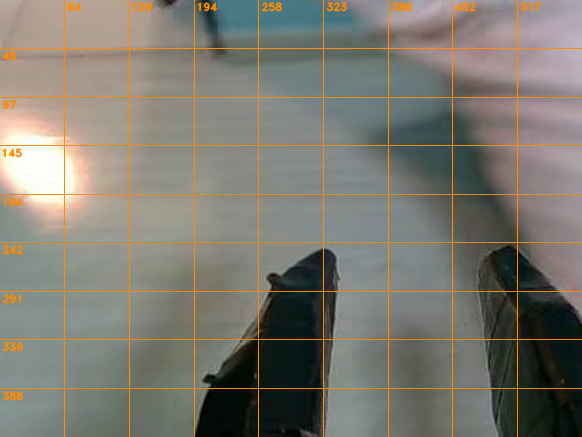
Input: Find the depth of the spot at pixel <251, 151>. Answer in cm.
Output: ~91.4 centimeters
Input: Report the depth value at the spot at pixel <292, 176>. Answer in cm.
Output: ~88.2 centimeters
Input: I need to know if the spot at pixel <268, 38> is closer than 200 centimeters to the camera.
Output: yep
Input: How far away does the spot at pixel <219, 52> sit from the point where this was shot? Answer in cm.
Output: ~104.4 centimeters
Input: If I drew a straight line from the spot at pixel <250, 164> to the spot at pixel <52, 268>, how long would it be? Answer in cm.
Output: ~32.9 centimeters
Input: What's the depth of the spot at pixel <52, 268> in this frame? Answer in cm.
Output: ~88.0 centimeters
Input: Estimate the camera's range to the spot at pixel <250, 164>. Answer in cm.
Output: ~90.2 centimeters
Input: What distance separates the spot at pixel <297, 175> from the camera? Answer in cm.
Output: ~88.1 centimeters
